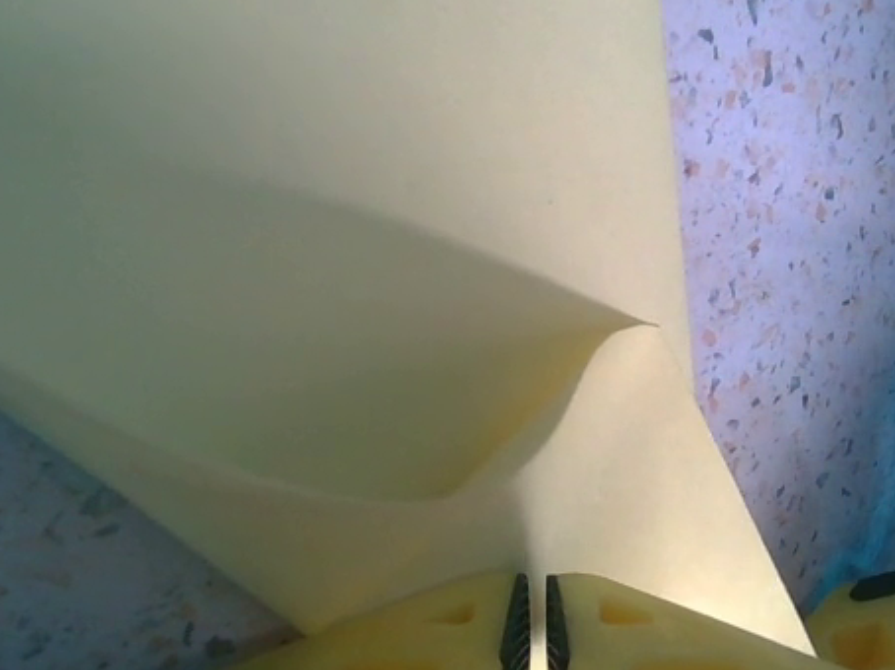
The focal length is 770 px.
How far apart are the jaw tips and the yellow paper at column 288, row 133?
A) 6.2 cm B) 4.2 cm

A

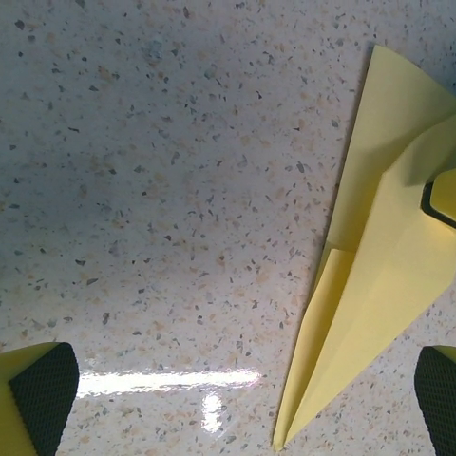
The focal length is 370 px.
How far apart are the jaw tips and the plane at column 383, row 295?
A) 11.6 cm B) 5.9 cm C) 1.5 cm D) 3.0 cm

A

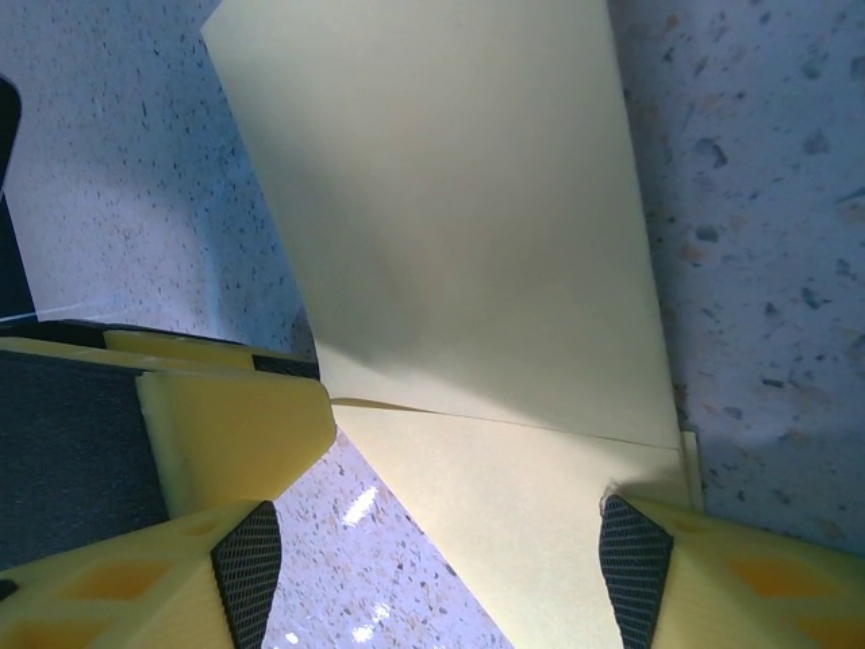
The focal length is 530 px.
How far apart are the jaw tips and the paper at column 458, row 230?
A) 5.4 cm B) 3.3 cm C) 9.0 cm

A

